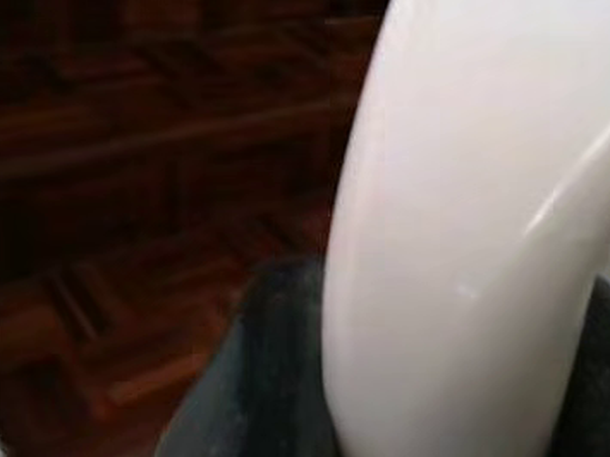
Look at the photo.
Depth to the spot at pixel x=95, y=346, please. -> Roughly 80.1 cm.
Tell me the distance from the viewpoint to the spot at pixel x=30, y=303. -> Depth: 82.1 cm.
The spot at pixel x=67, y=268 is less than 47 cm from camera, true? Reply YES or NO. -> NO.
What is the depth value of the spot at pixel x=76, y=296? -> The depth is 84.3 cm.
How far is the spot at pixel x=47, y=330 from me, looking through this camera? -> The spot at pixel x=47, y=330 sits about 80.1 cm away.
what is distance of the spot at pixel x=45, y=237 to the camera -> Roughly 83.4 cm.
depth from camera for the spot at pixel x=76, y=315 -> Depth: 82.4 cm.
